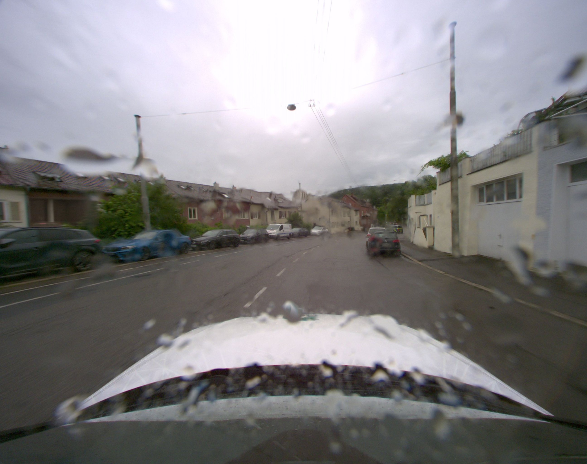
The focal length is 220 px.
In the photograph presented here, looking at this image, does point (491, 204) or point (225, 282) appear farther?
point (491, 204)

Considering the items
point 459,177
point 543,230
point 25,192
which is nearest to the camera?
point 543,230

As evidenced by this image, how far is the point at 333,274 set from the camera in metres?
7.57

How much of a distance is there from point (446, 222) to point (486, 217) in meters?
2.69

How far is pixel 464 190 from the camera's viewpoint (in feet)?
33.7

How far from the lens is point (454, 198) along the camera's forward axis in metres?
10.3

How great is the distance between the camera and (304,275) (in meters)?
7.38

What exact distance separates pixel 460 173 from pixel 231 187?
110 feet

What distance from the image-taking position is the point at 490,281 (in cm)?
604

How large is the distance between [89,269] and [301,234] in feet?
84.7

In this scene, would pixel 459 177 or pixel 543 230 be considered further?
pixel 459 177

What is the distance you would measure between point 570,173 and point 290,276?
27.1 ft

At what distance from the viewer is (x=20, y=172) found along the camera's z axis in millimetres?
16431

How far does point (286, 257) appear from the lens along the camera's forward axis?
38.1 ft

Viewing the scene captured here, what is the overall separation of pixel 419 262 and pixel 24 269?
13755mm

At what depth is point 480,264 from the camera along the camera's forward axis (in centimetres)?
819

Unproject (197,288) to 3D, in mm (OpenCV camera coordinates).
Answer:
(-2618, 1483, 5723)

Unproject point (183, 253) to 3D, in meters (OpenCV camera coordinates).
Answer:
(-6.51, 1.29, 12.57)

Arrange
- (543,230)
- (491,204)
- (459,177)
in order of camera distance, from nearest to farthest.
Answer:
(543,230) → (491,204) → (459,177)

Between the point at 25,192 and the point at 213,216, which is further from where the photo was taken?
the point at 213,216

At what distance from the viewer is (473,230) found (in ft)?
32.5

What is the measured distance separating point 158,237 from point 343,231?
47553 millimetres

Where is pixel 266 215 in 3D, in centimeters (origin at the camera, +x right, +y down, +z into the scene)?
(-538, -264, 3755)
